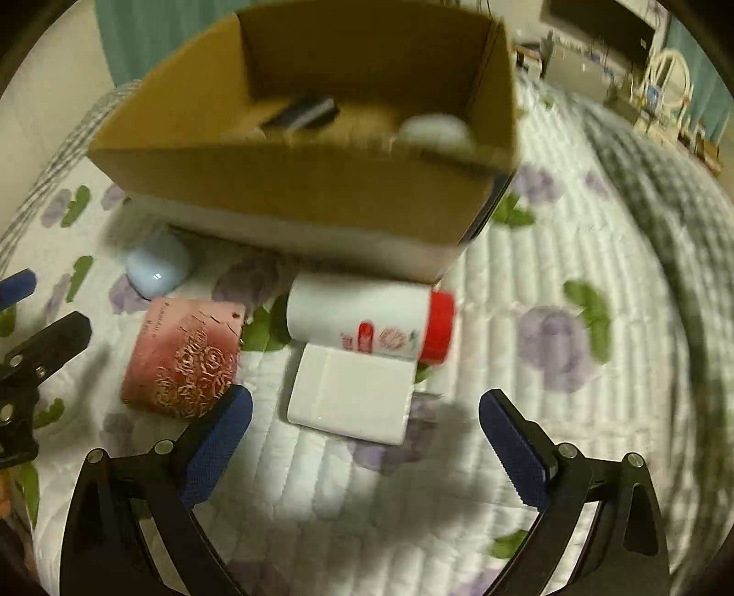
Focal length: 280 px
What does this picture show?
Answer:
A robot gripper is open above a quilted, flower-patterned bed cover on which lie a white bottle, a white block, a reddish square item and a light blue rounded object, in front of an open box.
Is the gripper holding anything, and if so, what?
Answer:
No, its jaws are open and it isn't holding anything.
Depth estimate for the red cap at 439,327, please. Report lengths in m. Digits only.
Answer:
0.118
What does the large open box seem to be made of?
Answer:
Brown cardboard
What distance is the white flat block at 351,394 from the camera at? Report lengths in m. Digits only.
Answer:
0.121
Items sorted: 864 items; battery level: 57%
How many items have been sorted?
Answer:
864 items
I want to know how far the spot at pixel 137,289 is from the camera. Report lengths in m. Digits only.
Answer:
0.145
